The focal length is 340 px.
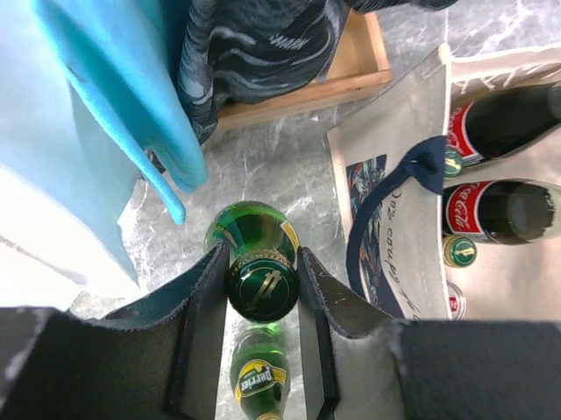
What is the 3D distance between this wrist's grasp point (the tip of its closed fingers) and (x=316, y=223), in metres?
0.321

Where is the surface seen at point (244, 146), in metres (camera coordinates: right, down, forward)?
(-0.047, -0.087, 0.455)

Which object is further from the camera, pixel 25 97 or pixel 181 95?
pixel 181 95

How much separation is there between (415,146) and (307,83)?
105mm

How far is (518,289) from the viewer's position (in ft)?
1.209

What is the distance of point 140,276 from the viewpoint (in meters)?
0.436

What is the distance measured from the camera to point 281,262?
0.117 meters

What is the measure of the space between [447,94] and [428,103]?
0.073 feet

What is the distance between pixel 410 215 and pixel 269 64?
0.478 ft

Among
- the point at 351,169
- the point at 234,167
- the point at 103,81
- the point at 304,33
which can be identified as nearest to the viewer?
the point at 103,81

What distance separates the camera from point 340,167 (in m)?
0.462

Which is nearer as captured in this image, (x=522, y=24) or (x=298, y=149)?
(x=298, y=149)

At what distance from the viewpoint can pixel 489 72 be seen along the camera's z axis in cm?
23.5

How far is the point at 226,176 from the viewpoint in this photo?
1.480ft

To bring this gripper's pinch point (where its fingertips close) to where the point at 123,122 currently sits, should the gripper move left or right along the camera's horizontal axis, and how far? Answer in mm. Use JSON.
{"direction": "left", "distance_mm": 63}

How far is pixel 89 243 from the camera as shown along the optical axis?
0.165 meters

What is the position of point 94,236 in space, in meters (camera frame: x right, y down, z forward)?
(-0.090, 0.012, 0.165)

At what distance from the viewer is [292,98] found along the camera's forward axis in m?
0.412

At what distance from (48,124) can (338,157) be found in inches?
14.42

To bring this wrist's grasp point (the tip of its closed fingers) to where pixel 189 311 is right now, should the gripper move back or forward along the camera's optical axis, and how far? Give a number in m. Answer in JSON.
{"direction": "back", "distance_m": 0.072}

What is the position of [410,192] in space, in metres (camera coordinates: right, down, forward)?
(0.095, -0.014, 0.247)

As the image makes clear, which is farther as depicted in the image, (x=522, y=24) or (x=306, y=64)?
(x=522, y=24)

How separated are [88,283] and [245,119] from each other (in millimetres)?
300

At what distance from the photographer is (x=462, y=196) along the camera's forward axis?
334mm

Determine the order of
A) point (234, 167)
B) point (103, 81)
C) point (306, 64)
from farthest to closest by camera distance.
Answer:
point (234, 167) → point (306, 64) → point (103, 81)

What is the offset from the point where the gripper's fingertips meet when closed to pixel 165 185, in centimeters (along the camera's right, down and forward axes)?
(-5.9, -3.3, 4.7)

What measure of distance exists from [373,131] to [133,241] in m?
0.318
